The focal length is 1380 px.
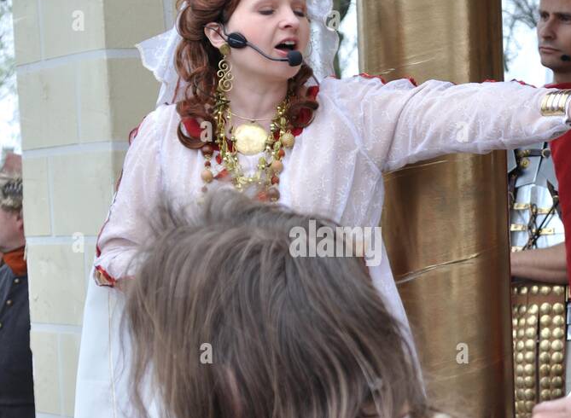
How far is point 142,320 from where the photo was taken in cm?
161

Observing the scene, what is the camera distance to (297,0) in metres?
3.38

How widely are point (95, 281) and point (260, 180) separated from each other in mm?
506

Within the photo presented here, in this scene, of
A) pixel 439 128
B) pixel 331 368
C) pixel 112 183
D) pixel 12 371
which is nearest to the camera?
pixel 331 368

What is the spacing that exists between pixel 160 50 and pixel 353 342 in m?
2.17

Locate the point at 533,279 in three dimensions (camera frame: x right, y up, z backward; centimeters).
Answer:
(80, -23, -443)

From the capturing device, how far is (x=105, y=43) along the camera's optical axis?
3938mm

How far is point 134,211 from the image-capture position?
337 centimetres

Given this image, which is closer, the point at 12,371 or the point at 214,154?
the point at 214,154

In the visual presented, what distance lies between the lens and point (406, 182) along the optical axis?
11.6 ft

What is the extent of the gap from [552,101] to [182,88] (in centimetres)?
100

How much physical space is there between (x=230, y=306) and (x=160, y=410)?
199mm

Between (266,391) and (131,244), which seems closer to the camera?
(266,391)

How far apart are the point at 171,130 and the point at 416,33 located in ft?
2.21

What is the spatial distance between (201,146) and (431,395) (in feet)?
5.90

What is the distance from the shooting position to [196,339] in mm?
1529

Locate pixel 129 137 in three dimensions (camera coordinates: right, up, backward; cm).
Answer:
(-42, 19, -375)

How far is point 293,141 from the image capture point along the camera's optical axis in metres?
3.36

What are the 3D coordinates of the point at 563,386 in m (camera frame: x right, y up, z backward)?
(0.90, -0.57, -4.43)

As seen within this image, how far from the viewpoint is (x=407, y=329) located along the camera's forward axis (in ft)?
6.12

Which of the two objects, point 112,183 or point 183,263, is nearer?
point 183,263

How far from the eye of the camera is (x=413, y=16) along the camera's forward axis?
3.54 meters

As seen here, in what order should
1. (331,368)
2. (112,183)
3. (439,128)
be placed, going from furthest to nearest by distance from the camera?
(112,183), (439,128), (331,368)
